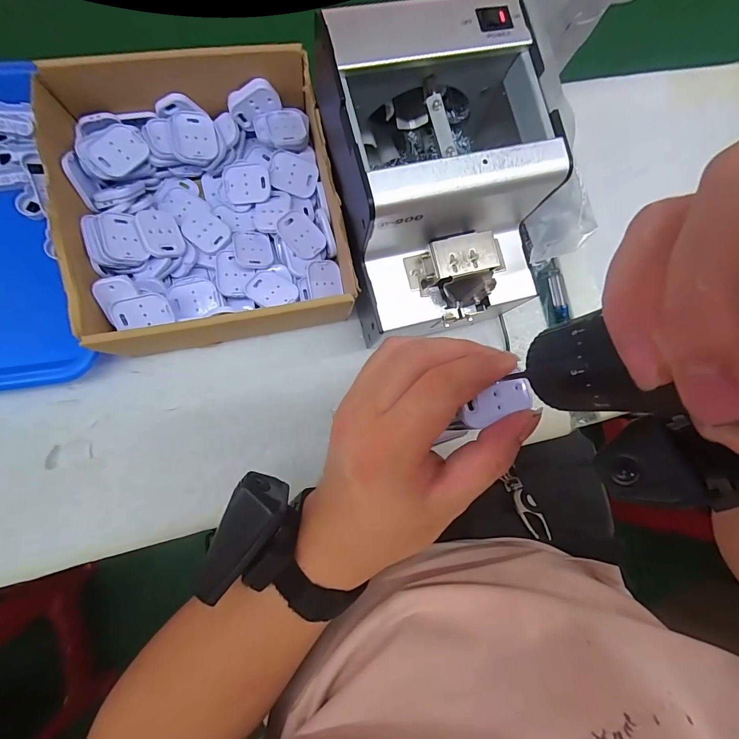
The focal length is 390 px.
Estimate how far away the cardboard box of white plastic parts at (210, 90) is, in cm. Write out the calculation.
Opposite edges: (167, 50), (220, 343)
True size ≈ 23.2 cm
Apparent size = √((220 − 167)² + (343 − 50)²) = 298 px
Depth = focal length × true size ÷ apparent size = 390 × 23.2 ÷ 298 = 30.4 cm
